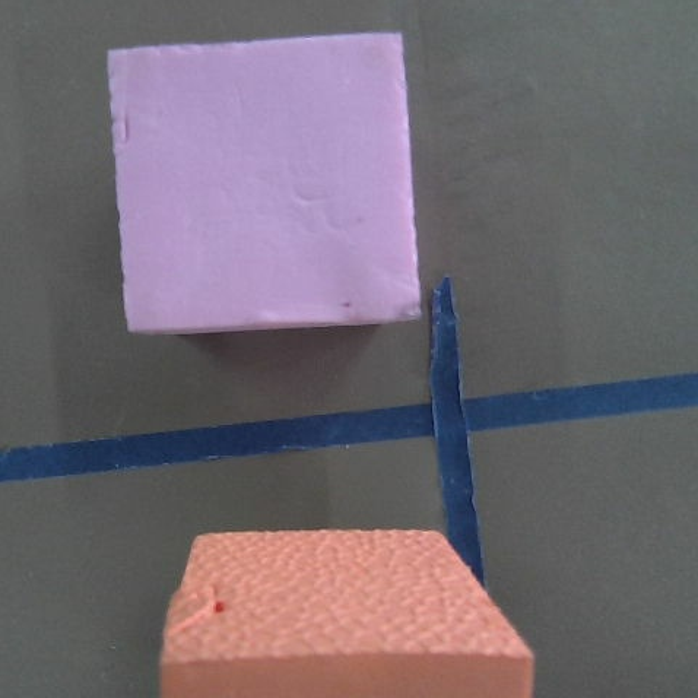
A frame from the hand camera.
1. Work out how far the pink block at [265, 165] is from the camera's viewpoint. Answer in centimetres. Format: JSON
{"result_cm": 14}
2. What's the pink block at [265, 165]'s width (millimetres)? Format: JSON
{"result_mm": 61}
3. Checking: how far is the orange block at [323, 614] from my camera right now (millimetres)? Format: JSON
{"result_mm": 114}
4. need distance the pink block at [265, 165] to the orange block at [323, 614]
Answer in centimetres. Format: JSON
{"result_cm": 9}
